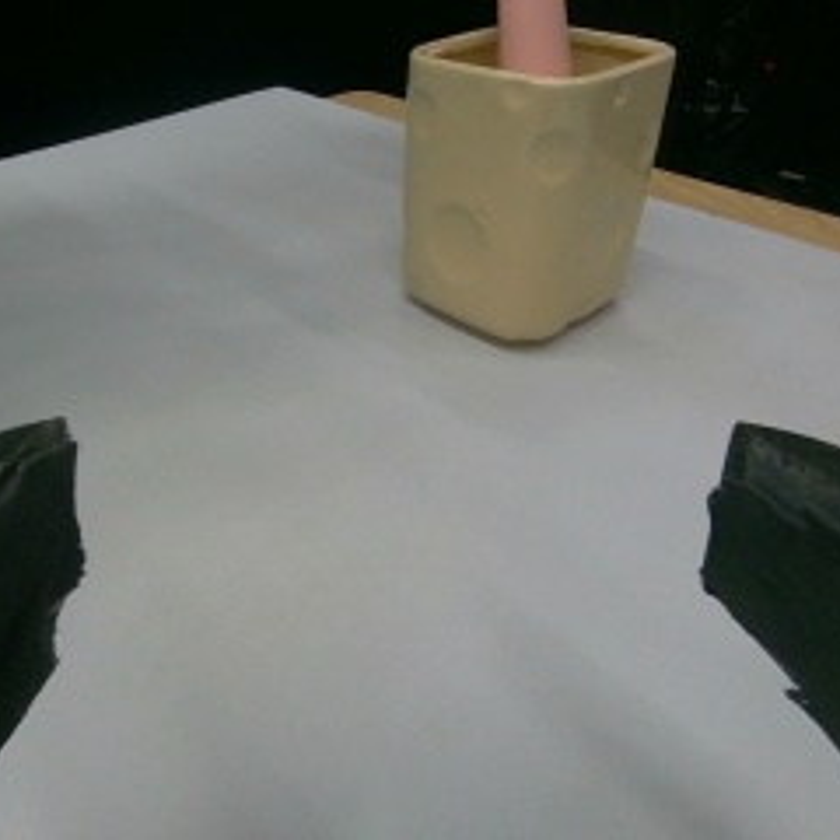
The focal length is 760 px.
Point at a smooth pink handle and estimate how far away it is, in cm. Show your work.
Position in the image: (540, 40)
Edge pixels: (502, 38), (565, 38)
Apparent span = 565 - 502 = 63 px
Real span ≈ 2.4 cm
Distance from the camera = focal length * real span / apparent span = 760 * 2.4 / 63 = 29.0 cm
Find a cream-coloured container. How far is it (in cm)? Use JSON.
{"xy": [530, 145], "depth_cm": 26.7}
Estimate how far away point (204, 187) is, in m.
0.491
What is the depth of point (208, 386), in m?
0.313
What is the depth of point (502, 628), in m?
0.212
